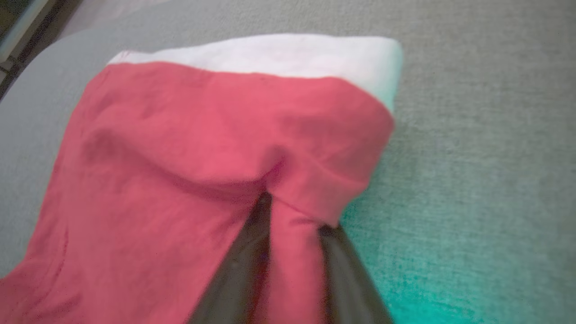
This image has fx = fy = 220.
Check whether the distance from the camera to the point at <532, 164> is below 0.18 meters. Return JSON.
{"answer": true}
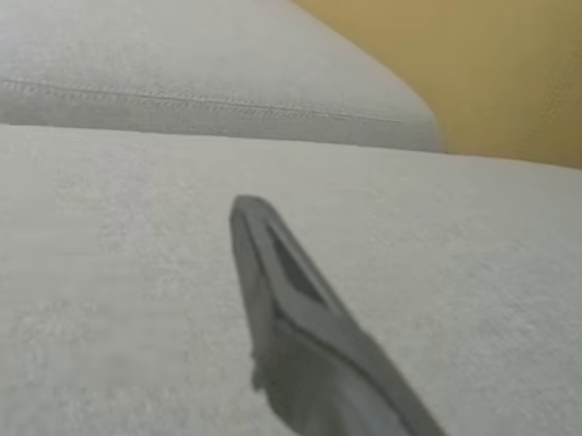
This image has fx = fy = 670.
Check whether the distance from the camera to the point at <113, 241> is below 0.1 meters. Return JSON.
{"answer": false}
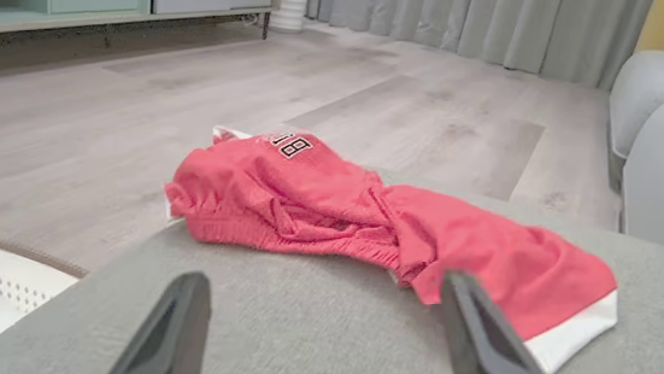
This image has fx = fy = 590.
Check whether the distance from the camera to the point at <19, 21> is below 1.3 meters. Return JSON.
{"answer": false}
